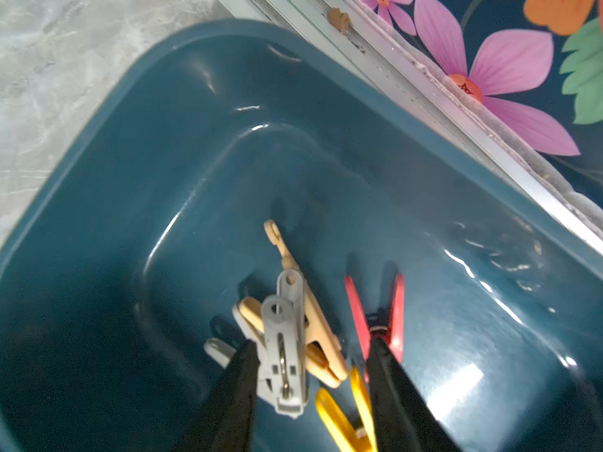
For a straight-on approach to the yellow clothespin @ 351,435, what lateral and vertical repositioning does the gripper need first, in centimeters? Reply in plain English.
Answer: I'd say 2.1 cm right and 6.7 cm down.
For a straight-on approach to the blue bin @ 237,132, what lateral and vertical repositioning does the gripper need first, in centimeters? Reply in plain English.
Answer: I'd say 3.8 cm left and 4.8 cm up.
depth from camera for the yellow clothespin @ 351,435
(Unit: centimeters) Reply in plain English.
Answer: It's 13.4 cm away.
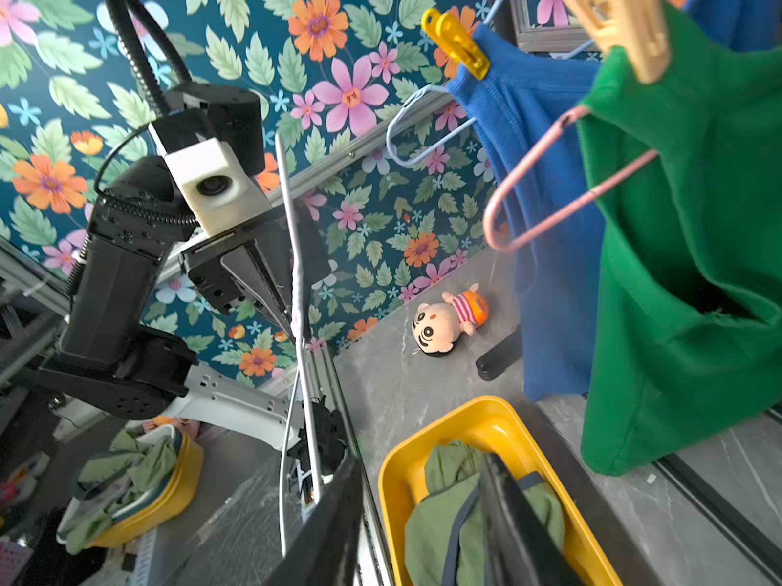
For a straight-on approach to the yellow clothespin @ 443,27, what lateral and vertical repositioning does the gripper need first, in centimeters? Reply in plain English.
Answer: I'd say 1.7 cm right and 13.1 cm up.
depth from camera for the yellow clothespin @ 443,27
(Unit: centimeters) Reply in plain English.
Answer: It's 20.5 cm away.
